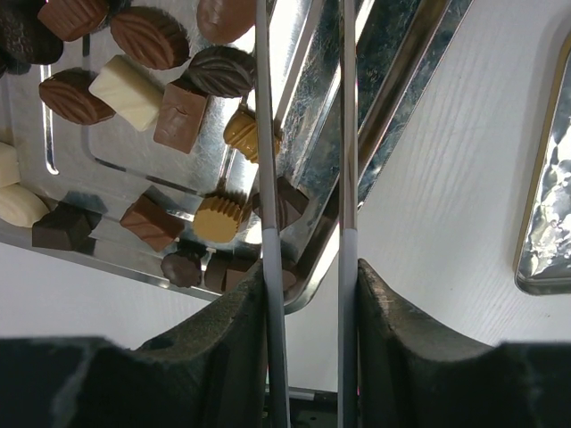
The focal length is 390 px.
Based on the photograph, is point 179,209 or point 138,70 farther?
point 179,209

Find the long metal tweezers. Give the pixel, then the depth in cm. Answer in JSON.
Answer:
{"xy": [269, 241], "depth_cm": 12.6}

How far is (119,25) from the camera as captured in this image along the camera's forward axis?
0.618ft

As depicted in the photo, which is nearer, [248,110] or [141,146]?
[248,110]

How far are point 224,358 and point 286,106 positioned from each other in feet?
0.558

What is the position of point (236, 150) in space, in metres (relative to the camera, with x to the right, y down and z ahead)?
(-0.029, -0.038, 0.235)

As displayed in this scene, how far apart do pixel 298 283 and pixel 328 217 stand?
0.061m

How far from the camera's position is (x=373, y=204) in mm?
246

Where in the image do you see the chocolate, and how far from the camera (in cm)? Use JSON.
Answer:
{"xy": [147, 36], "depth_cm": 18.9}

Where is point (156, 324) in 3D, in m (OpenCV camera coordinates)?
(-0.112, 0.096, 0.346)

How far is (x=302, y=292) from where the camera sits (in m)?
0.287

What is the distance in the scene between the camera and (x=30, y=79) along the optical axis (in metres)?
0.225

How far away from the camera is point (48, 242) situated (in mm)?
262

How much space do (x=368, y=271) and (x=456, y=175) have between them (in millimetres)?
137

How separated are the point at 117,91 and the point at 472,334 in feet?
1.015

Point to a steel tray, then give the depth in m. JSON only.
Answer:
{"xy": [379, 116], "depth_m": 0.210}

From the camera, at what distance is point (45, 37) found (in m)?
0.201

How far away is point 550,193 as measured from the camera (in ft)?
0.726

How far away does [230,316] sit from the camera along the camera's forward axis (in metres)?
0.089

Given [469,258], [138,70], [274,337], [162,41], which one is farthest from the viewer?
[469,258]
